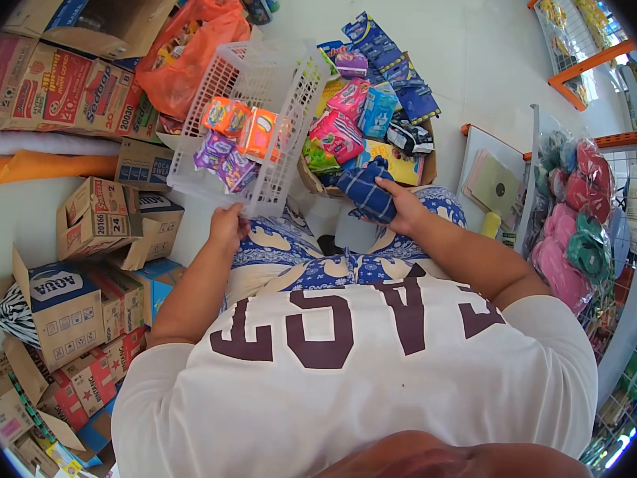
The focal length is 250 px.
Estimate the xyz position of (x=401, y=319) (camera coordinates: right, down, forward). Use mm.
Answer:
(67, 65, 181)

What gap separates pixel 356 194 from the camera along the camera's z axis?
1.486 ft

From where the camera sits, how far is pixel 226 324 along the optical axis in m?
0.20

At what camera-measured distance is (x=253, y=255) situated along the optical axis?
495 millimetres

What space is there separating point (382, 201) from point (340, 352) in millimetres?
335

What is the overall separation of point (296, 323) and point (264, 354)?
3.7 cm

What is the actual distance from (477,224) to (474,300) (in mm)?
862

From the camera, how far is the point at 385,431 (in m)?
0.12

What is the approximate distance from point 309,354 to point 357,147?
57.3cm

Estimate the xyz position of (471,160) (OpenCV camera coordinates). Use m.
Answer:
(0.624, -0.315, 0.815)

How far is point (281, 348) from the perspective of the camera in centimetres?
17.1

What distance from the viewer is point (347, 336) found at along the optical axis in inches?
6.91

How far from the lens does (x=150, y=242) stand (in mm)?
879

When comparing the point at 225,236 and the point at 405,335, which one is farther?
the point at 225,236

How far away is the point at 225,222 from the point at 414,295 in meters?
0.37

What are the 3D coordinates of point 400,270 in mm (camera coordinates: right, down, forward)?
(121, 47, 346)

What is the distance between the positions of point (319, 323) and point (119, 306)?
1032mm

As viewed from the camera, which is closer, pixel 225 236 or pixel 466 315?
pixel 466 315

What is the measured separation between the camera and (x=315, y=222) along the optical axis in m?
1.04

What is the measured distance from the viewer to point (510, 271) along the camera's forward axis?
276mm
